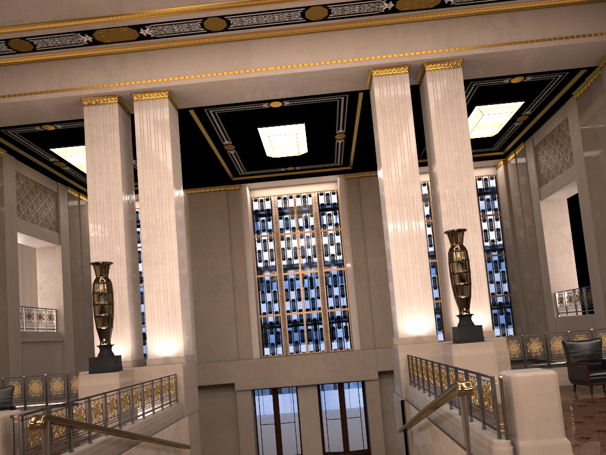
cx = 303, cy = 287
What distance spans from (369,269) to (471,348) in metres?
8.64

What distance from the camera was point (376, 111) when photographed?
10148 millimetres

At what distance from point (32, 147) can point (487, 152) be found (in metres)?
13.0

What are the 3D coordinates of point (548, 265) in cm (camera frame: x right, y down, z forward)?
(680, -62, 1442)

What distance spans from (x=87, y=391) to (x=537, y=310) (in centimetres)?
1254

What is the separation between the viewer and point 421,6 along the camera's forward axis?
979 centimetres

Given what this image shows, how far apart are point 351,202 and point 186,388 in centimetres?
928

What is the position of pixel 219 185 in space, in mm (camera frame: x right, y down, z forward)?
(-2704, -3303, 16955)

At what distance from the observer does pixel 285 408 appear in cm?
1649

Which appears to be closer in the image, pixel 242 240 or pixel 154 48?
pixel 154 48

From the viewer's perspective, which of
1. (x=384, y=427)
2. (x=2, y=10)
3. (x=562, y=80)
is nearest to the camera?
(x=2, y=10)

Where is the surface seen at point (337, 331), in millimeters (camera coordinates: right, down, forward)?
(1136, 1444, 17105)

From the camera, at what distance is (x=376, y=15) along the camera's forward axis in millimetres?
9945

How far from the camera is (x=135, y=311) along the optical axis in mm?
10357

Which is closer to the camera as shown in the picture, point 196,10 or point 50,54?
point 196,10

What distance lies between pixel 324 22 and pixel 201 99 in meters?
2.91

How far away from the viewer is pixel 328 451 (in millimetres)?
16351

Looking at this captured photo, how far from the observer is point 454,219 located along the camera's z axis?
389 inches

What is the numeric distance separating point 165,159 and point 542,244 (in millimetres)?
10482

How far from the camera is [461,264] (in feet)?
27.5

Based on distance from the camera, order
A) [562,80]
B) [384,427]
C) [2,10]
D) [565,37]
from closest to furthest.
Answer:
[2,10], [565,37], [562,80], [384,427]

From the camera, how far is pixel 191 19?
962 centimetres

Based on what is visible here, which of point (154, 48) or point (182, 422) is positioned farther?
point (154, 48)
